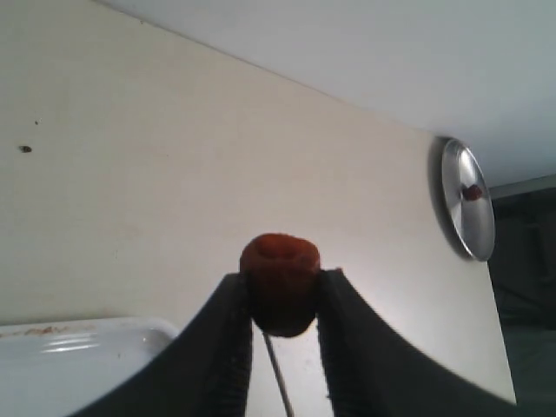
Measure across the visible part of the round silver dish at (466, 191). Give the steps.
True span ≈ 21.5 cm
Edges: (453, 139), (483, 261)
Span in the image = sqrt((483 - 453)^2 + (261 - 139)^2) = 126 px
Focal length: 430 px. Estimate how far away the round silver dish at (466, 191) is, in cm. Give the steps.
Distance = focal length * true span / span in the image = 430 * 21.5 / 126 = 73.4 cm
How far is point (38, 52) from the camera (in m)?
0.263
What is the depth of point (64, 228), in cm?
25.0
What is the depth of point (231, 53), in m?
0.393
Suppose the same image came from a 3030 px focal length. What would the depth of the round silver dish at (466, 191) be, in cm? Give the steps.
Distance = focal length * true span / span in the image = 3030 * 21.5 / 126 = 517.0 cm
